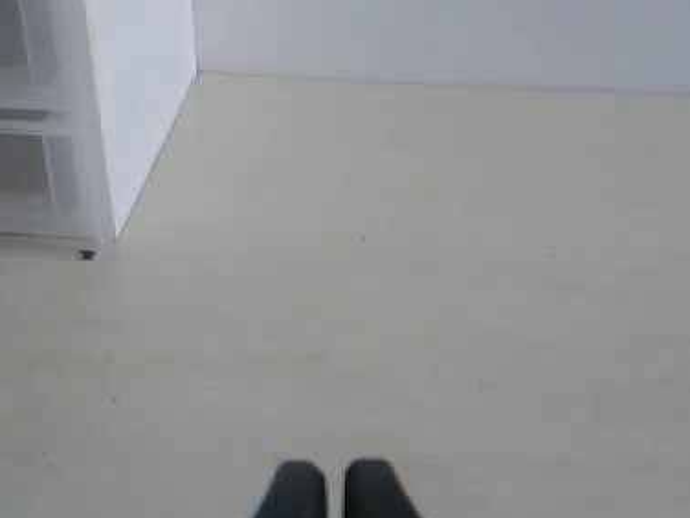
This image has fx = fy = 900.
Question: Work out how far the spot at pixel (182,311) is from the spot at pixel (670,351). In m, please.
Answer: 0.233

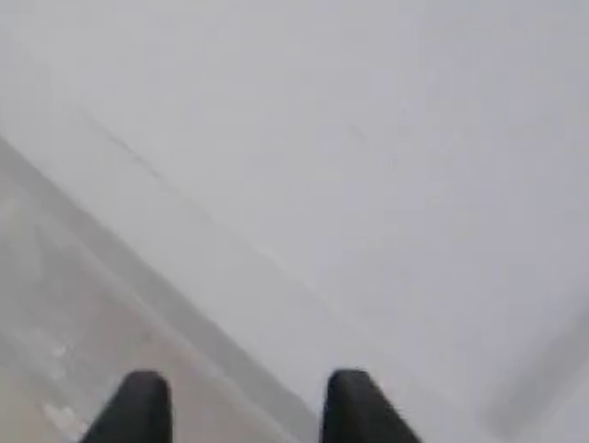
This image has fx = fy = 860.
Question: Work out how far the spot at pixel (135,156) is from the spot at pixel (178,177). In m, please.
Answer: 0.013

